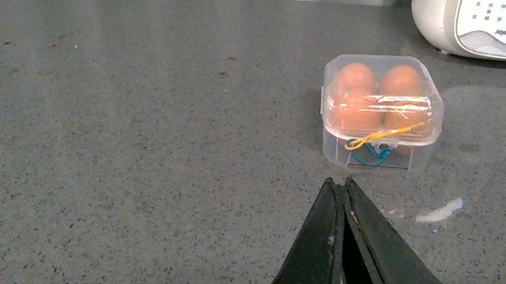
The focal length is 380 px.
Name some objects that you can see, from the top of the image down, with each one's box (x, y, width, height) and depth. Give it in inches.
1. clear plastic container: [321, 54, 123, 115], 11.9 in
2. orange egg: [332, 63, 44, 31], 13.5 in
3. orange egg: [379, 65, 43, 32], 13.5 in
4. orange egg: [330, 94, 51, 42], 11.9 in
5. orange egg: [383, 101, 47, 30], 11.9 in
6. yellow rubber band: [345, 122, 81, 29], 12.0 in
7. blue rubber band: [347, 140, 45, 27], 12.3 in

